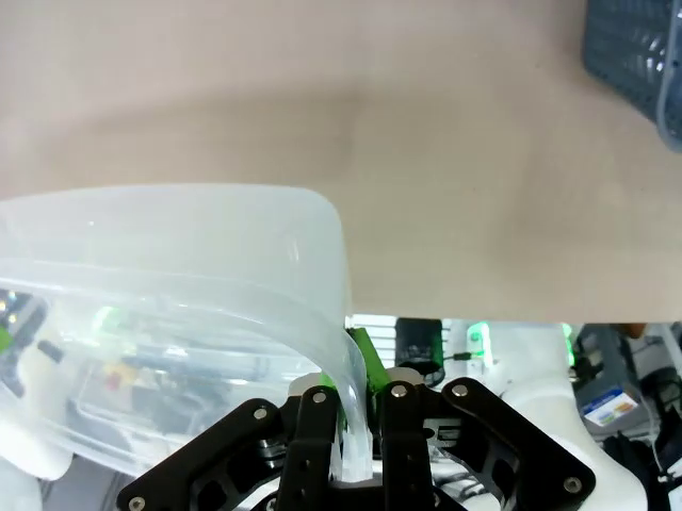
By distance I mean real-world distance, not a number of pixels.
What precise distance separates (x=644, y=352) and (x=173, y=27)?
7.781 feet

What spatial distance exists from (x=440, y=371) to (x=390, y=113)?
0.421 metres

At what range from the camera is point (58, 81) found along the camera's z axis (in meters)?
0.279

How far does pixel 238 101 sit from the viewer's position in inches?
11.40

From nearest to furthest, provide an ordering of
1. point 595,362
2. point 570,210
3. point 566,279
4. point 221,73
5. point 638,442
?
point 221,73
point 570,210
point 566,279
point 595,362
point 638,442

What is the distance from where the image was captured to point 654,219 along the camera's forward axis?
30.0cm

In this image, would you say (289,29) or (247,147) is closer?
(289,29)

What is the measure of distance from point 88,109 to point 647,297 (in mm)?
647

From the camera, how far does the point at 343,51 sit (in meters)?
0.257

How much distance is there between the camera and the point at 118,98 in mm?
292

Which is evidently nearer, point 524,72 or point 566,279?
point 524,72

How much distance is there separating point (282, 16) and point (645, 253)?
1.367 feet

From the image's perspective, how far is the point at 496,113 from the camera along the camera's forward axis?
27.1 cm

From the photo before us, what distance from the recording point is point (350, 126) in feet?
0.966

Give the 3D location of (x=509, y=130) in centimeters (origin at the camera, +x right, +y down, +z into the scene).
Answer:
(13.5, -10.7, 27.8)

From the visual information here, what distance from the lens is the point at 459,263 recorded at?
36.6cm

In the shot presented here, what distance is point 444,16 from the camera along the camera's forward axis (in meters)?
0.230

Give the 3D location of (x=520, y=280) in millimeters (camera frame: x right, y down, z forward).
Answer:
(185, 17, 370)

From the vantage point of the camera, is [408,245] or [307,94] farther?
[408,245]

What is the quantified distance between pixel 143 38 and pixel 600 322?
56.4 centimetres

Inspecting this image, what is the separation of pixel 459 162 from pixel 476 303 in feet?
0.545

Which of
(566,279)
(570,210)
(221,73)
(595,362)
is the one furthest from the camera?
(595,362)

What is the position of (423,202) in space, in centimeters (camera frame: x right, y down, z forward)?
(7.2, -5.4, 33.0)
